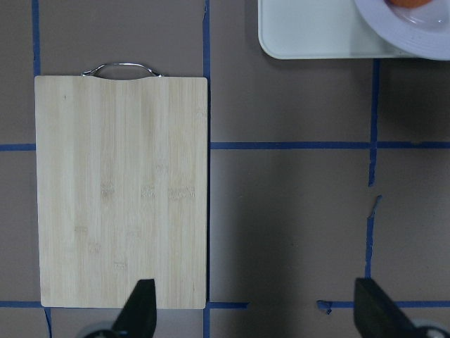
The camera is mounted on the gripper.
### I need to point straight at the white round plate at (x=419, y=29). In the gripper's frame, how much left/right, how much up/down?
9.5 inches to the right; 8.4 inches up

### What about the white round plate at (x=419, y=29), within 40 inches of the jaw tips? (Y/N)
Y

